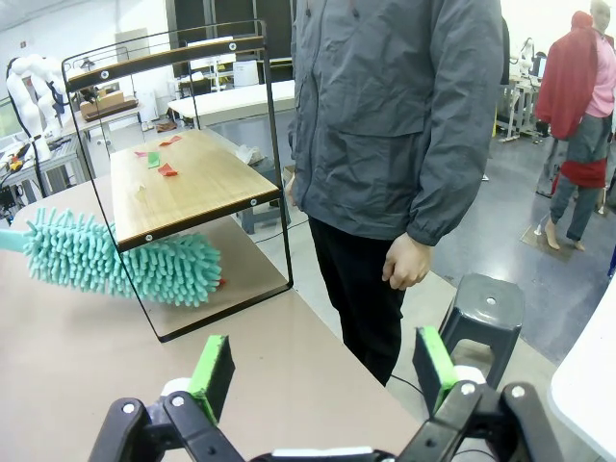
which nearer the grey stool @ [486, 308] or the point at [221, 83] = The grey stool @ [486, 308]
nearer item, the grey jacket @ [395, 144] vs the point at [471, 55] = The point at [471, 55]
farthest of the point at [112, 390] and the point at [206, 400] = The point at [112, 390]
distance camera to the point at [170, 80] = 520.9 centimetres
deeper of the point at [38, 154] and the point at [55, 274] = The point at [38, 154]
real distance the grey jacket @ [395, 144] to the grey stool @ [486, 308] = 75.9 centimetres
